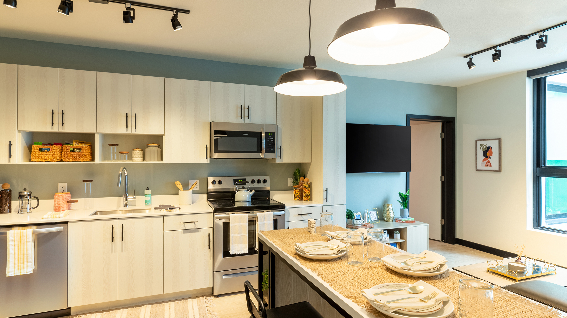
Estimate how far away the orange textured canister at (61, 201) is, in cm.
302.3
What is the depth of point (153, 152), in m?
3.344
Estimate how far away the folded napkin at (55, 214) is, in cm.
280.1
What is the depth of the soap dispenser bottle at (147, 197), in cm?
339.8
